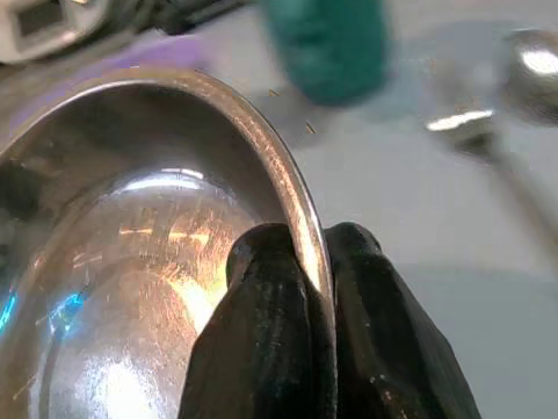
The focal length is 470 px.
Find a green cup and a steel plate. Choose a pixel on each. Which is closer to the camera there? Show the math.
Green cup: at (320, 17), depth ≈ 23.4 cm
Steel plate: at (117, 331), depth ≈ 14.8 cm
Comparison: 14.8 < 23.4
Closer to the camera: steel plate
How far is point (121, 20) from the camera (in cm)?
76.5
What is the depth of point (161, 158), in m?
0.151
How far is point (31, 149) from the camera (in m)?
0.152
